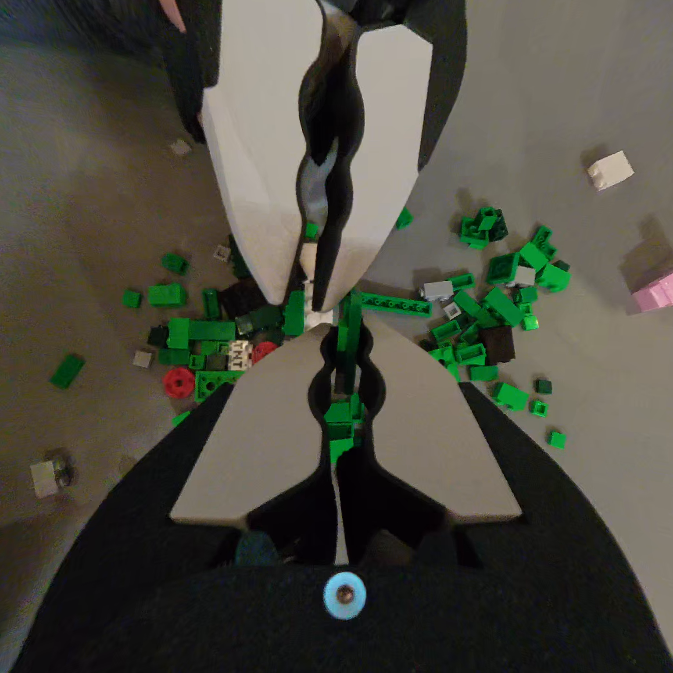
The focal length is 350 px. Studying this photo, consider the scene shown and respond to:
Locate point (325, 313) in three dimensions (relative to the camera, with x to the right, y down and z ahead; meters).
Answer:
(-0.005, -0.011, 0.191)

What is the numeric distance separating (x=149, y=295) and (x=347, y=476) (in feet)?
0.46

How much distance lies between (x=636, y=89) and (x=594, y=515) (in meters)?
0.30

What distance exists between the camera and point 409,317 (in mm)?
203

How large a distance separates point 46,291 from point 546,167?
298 millimetres

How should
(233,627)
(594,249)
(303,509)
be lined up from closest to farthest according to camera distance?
(233,627)
(303,509)
(594,249)

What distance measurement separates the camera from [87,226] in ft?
0.67

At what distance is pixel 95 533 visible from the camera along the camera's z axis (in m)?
0.06

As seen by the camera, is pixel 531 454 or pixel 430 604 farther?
pixel 531 454

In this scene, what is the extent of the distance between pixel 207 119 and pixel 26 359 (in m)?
0.17

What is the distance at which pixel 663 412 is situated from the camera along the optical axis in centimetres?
20.0

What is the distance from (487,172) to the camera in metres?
0.22

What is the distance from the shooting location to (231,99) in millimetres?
93

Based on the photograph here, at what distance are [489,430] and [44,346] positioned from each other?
22.0cm

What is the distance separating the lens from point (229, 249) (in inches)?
7.94

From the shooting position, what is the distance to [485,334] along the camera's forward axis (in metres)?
0.19

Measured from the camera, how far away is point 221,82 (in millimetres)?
92

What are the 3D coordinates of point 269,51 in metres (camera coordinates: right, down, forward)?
(-0.017, -0.074, 0.096)

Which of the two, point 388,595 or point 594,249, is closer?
point 388,595

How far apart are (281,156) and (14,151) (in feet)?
0.66

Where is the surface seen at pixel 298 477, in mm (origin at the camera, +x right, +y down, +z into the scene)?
(-7, 28, 70)

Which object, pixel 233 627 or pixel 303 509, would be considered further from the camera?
pixel 303 509

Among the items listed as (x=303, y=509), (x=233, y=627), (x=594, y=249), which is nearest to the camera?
(x=233, y=627)
